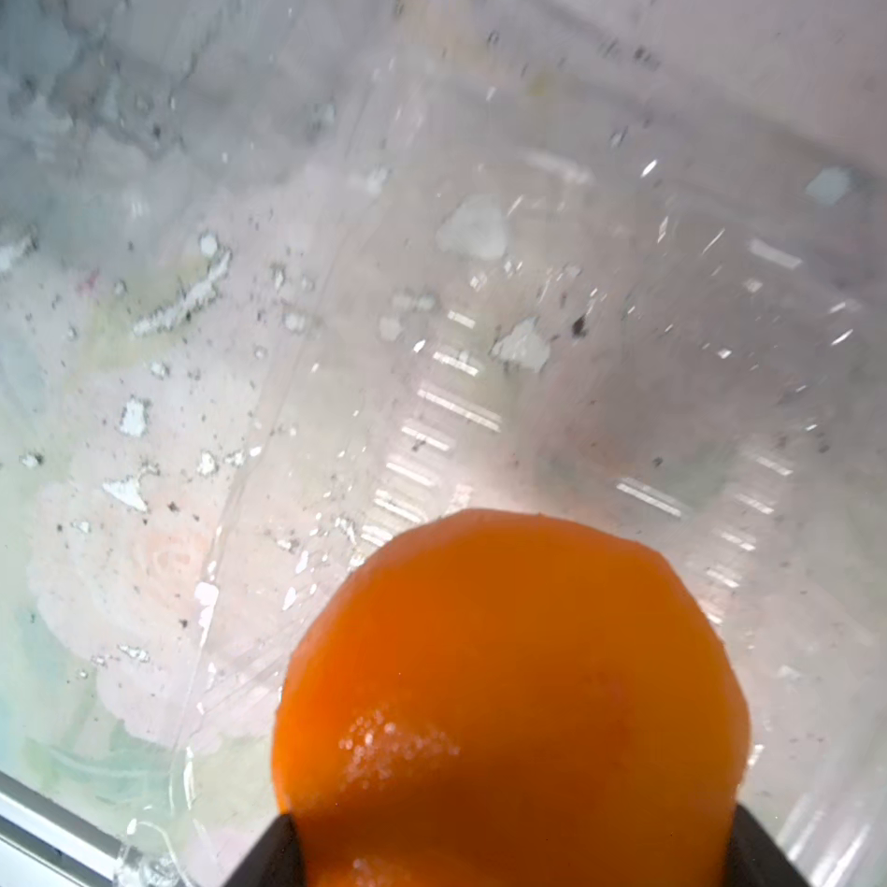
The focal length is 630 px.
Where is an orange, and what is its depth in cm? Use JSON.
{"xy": [514, 718], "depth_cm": 7.5}
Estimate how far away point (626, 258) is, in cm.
18.7
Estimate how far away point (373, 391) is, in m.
0.202
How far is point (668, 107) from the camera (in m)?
0.179
